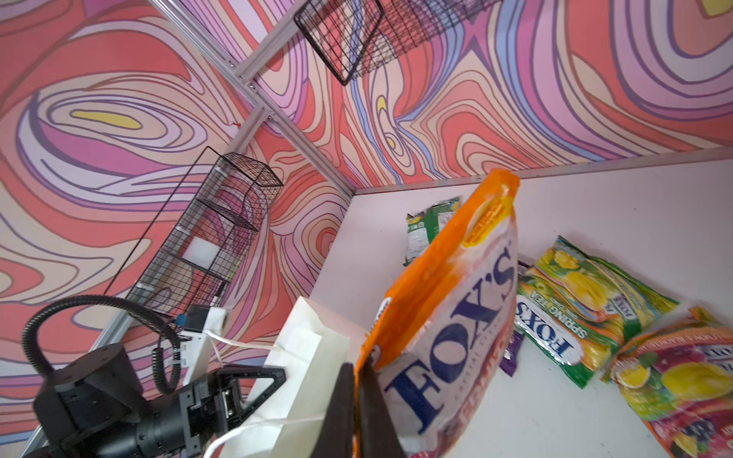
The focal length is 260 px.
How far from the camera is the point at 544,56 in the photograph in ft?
1.257

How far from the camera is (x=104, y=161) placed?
1.676 ft

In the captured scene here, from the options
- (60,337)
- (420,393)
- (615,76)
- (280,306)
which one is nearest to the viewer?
(420,393)

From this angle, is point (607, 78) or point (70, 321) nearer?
point (607, 78)

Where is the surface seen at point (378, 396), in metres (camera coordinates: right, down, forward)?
(0.007, 0.045, 0.074)

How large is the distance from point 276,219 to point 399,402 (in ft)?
2.365

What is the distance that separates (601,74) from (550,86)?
58mm

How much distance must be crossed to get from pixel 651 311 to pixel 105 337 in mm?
877

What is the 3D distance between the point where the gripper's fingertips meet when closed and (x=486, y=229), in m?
0.075

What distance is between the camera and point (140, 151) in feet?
1.797

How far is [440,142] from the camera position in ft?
1.955

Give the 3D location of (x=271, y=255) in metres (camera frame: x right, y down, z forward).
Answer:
(-0.243, 0.075, 0.755)

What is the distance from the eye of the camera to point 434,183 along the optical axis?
69.7 centimetres

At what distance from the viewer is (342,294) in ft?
2.262

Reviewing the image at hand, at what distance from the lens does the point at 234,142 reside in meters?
0.659

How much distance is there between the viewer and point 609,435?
297 millimetres

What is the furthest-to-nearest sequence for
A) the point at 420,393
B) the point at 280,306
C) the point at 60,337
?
the point at 280,306, the point at 60,337, the point at 420,393

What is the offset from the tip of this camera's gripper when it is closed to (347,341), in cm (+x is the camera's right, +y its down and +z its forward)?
(-0.9, 10.1, 27.5)

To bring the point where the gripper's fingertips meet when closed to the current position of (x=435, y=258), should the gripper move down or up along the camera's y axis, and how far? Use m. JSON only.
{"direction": "up", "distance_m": 0.040}

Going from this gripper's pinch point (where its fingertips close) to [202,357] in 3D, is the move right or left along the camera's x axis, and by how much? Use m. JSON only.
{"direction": "left", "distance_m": 0.189}

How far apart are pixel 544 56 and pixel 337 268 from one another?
61.1cm

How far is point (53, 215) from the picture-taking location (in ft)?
1.533

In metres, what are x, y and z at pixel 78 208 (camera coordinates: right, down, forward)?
(-0.524, -0.036, 0.489)

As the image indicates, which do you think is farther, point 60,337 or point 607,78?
point 60,337

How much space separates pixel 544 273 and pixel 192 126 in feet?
2.507

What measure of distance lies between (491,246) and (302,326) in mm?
296
